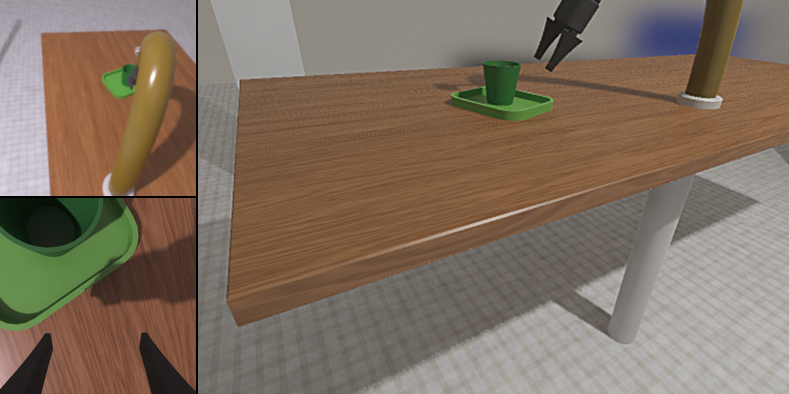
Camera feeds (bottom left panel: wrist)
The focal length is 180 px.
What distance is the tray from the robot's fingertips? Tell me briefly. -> Around 0.118 m to the tray.
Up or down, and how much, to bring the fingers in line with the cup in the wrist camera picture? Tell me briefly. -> You need 0.085 m up.
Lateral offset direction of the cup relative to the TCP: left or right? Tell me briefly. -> Pretty sure it's left.
